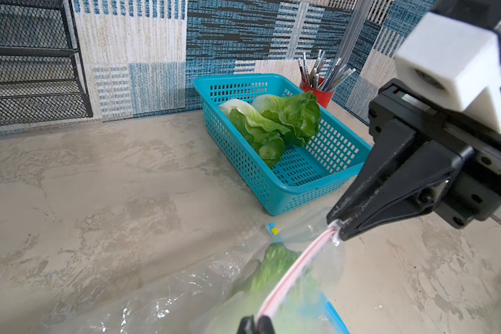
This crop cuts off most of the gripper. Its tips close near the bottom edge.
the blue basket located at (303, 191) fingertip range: 29.3 centimetres
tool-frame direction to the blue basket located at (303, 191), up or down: down
